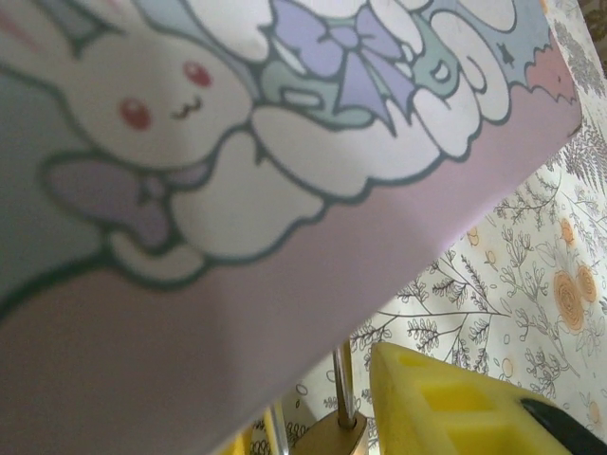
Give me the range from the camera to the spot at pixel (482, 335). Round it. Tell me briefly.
The distance between the lens and the spot at pixel (482, 335) is 0.17m.
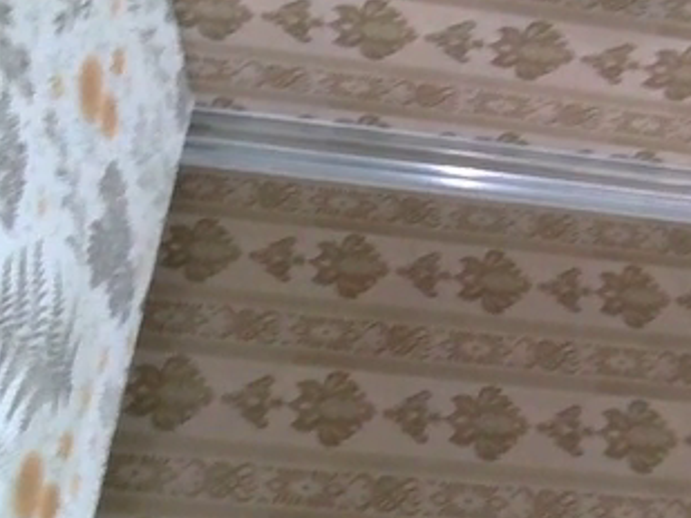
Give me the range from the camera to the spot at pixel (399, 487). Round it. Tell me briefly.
The distance between the lens and the spot at pixel (399, 487) is 0.71m.
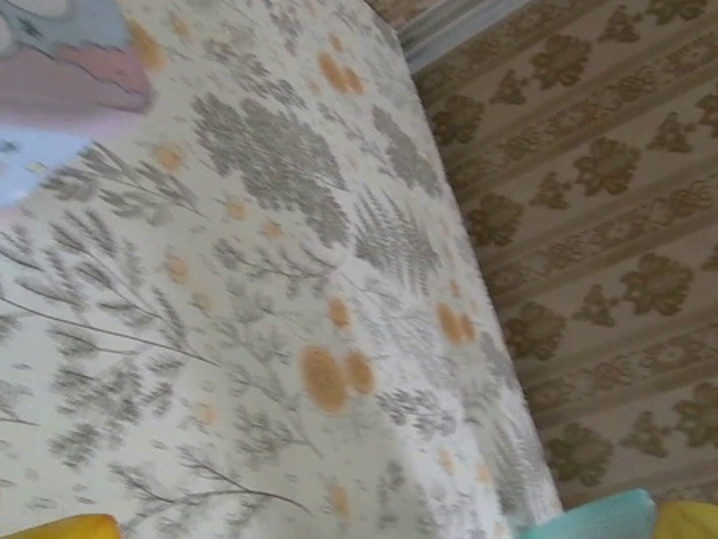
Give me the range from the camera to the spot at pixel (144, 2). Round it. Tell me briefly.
The distance between the lens and the spot at pixel (144, 2) is 0.35m.
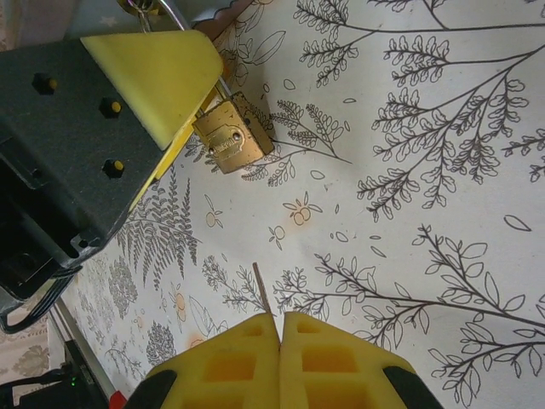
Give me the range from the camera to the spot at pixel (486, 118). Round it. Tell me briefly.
The distance between the lens and the spot at pixel (486, 118) is 0.08m.
